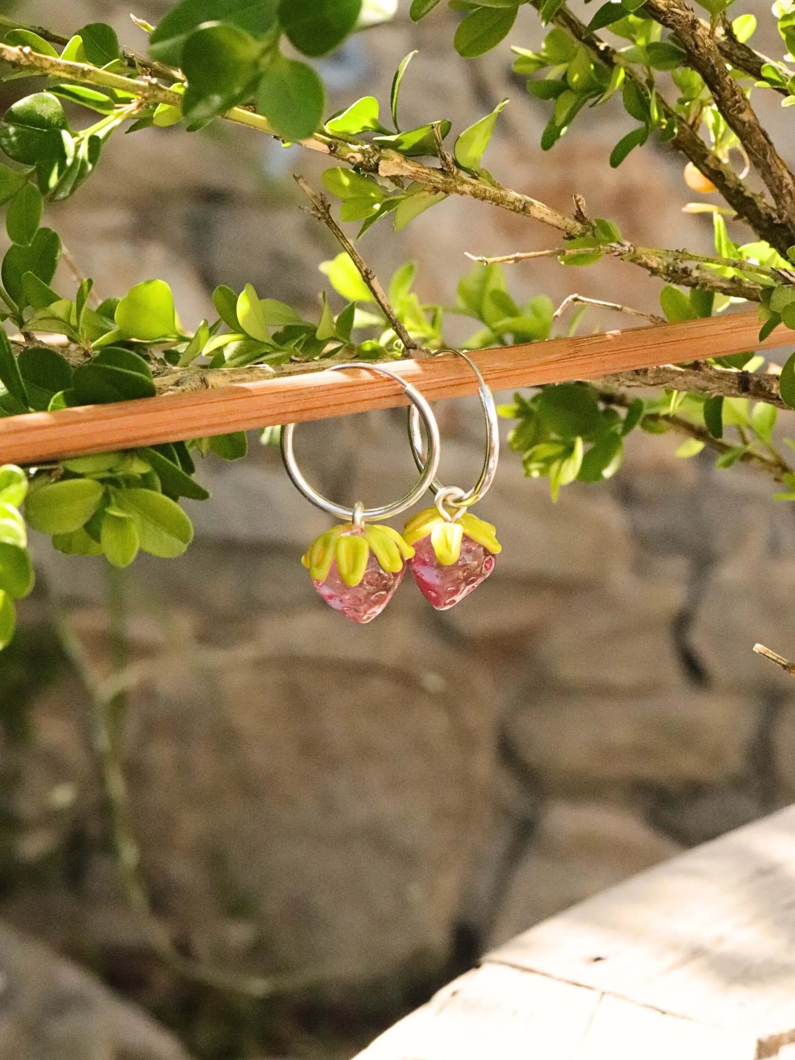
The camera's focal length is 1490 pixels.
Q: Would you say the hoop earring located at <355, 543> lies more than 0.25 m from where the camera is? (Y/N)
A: N
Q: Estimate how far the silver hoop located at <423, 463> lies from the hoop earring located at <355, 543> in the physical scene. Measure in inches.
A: 0.8 in
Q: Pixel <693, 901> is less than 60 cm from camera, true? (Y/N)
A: Y
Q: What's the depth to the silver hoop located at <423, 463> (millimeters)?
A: 201 mm
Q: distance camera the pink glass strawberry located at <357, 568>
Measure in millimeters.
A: 187 mm
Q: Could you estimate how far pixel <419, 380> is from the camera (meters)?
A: 0.189 m
